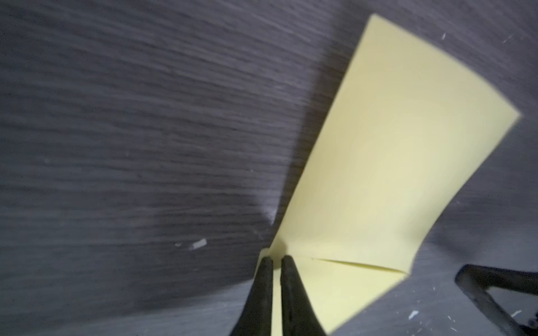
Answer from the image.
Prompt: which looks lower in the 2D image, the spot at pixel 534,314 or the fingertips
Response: The spot at pixel 534,314 is lower in the 2D image.

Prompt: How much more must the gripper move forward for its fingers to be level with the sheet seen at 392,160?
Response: Roughly 2.5 centimetres ahead of the tips.

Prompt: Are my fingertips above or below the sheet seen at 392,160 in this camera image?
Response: In the camera image, the fingertips are below the sheet seen at 392,160.

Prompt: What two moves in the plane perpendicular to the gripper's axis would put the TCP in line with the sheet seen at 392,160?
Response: Move the gripper 6.3 centimetres to the right and 4.4 centimetres up.

